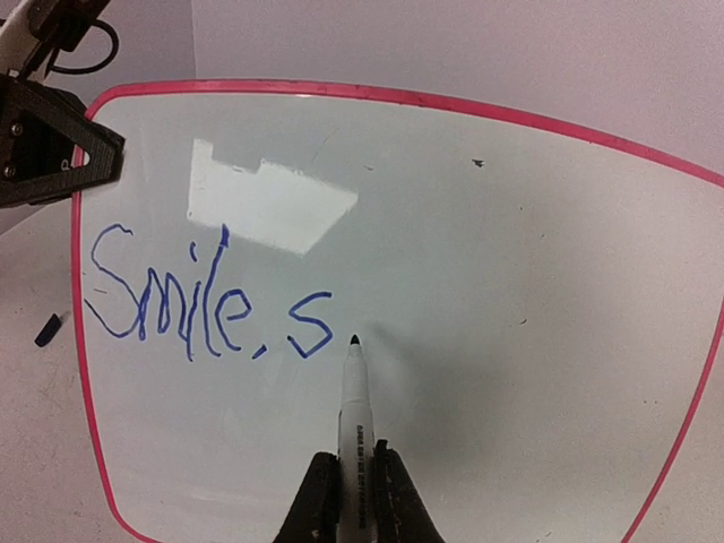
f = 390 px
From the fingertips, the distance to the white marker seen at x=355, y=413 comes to 1.7 cm.
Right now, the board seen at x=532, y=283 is 10.3 cm from the gripper tips.
